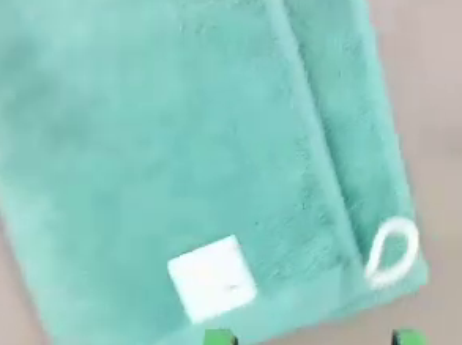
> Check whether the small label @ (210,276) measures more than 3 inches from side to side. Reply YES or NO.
NO
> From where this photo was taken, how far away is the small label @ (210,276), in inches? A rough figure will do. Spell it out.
eleven inches
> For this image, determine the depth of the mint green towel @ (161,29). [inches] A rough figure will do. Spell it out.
ten inches
